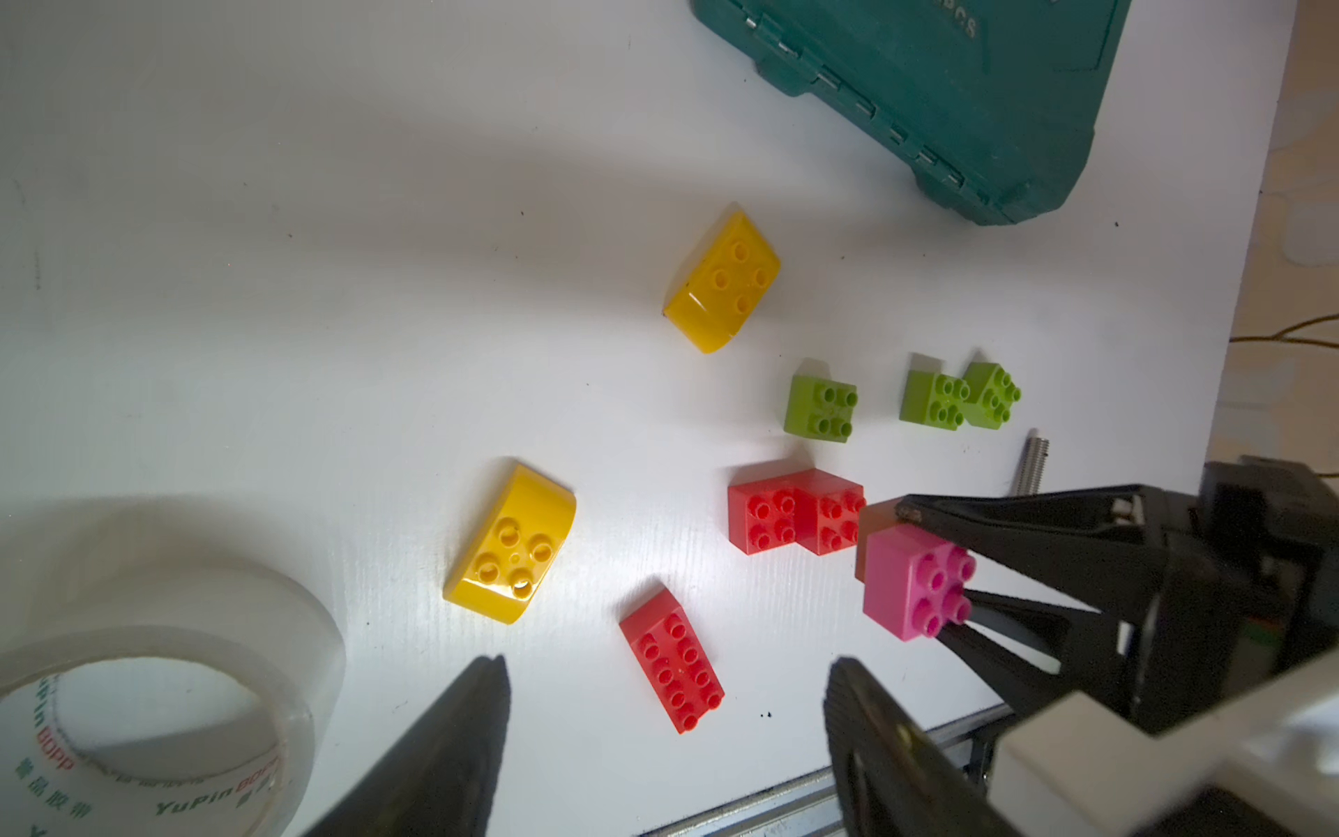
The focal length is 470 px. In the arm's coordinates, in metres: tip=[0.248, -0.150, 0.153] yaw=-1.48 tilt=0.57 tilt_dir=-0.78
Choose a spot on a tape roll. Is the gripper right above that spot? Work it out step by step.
Tape roll: at (220, 640)
Going straight down, the gripper lands at: (546, 510)
Offset right in the image ≈ -0.104 m
Offset up in the image ≈ -0.018 m
Image right, in the arm's axes = (cos(yaw), sin(yaw)) = (cos(-1.48), sin(-1.48)) = (0.091, -0.996)
Image up, in the arm's axes = (-sin(yaw), cos(yaw)) = (0.996, 0.091)
Move = offset right × image right + offset up × image up = -0.104 × (0.091, -0.996) + (-0.018) × (0.996, 0.091) = (-0.027, 0.102) m
Goal = tip + move = (0.248, -0.150) + (-0.027, 0.102) = (0.221, -0.048) m
Length of the move = √((-0.027)² + 0.102²) = 0.106 m
Lined up (within 0.02 m)? 0.106 ≥ 0.02, so no
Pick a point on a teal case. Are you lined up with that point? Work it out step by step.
Teal case: at (973, 82)
Going straight down, the gripper lands at: (546, 510)
Offset right in the image ≈ 0.198 m
Offset up in the image ≈ 0.185 m
Image right, in the arm's axes = (cos(yaw), sin(yaw)) = (cos(-1.48), sin(-1.48)) = (0.091, -0.996)
Image up, in the arm's axes = (-sin(yaw), cos(yaw)) = (0.996, 0.091)
Move = offset right × image right + offset up × image up = 0.198 × (0.091, -0.996) + 0.185 × (0.996, 0.091) = (0.202, -0.180) m
Goal = tip + move = (0.248, -0.150) + (0.202, -0.180) = (0.450, -0.330) m
Length of the move = √(0.202² + (-0.180)²) = 0.271 m
Lined up (within 0.02 m)? 0.271 ≥ 0.02, so no
